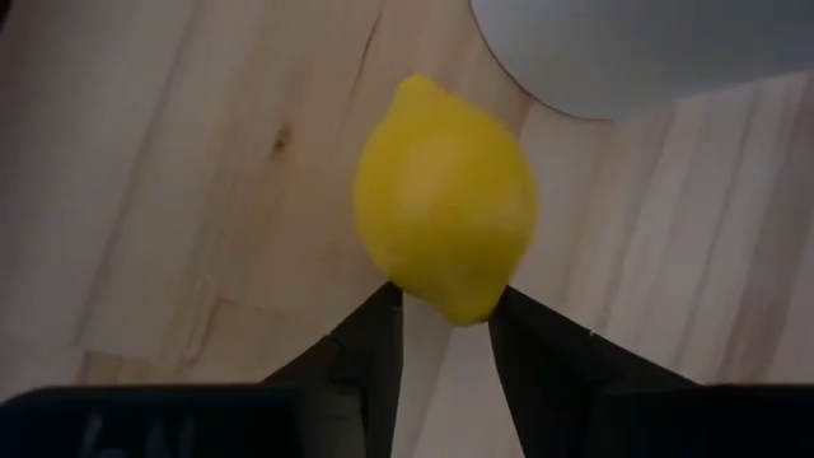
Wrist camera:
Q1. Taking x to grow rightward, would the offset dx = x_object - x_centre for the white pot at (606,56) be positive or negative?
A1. Positive

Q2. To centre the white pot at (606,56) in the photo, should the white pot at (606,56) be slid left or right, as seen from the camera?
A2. Left

